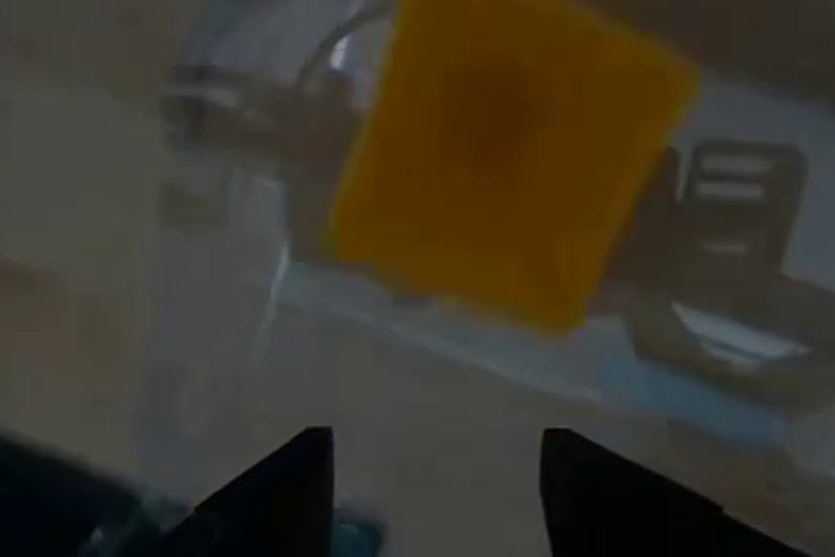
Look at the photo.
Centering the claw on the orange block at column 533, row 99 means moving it 1 cm to the right and 5 cm up.
